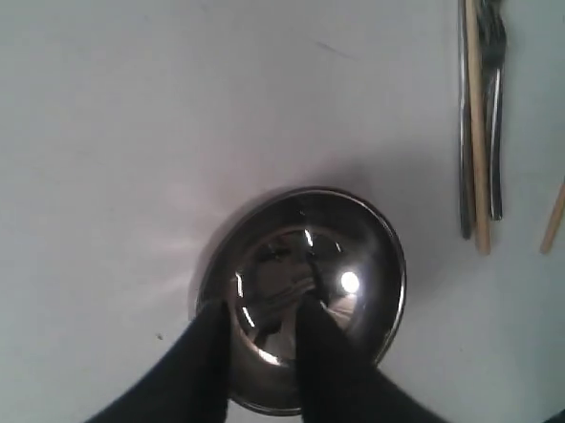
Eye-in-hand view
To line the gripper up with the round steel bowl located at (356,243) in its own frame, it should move 5.6 cm right and 4.5 cm down.
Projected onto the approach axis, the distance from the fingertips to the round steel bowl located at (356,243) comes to 15.0 cm.
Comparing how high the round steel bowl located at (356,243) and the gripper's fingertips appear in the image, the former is higher.
